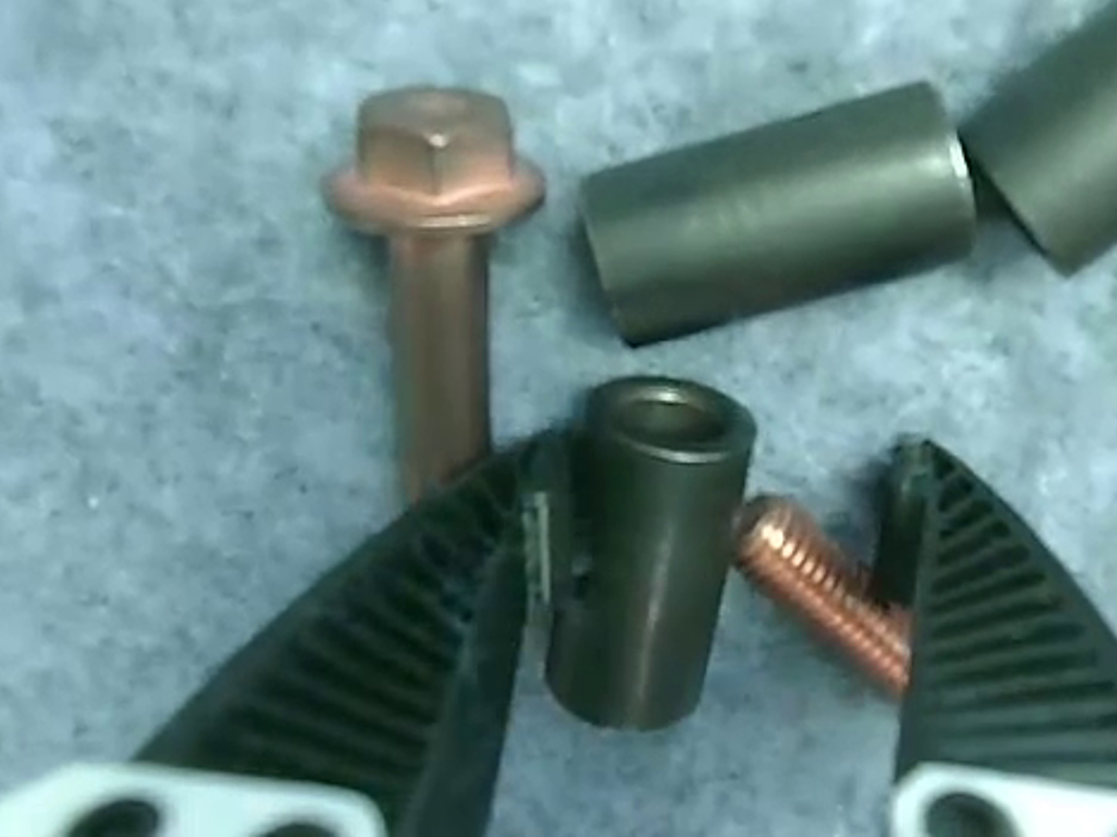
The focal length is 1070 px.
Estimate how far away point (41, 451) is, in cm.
12.1
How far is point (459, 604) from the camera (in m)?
0.096
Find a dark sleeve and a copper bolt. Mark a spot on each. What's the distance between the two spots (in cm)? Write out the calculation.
Dark sleeve: pixel (640, 554), depth ≈ 10.4 cm
Copper bolt: pixel (433, 289), depth ≈ 10.2 cm
Gap in the image plane ≈ 3.2 cm
Depth gap = 10.4 − 10.2 = 0.2 cm
Straight-line distance = √(gap in the image plane² + depth gap²) = √(3.2² + 0.2²) = 3.2 cm
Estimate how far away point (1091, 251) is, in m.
0.097
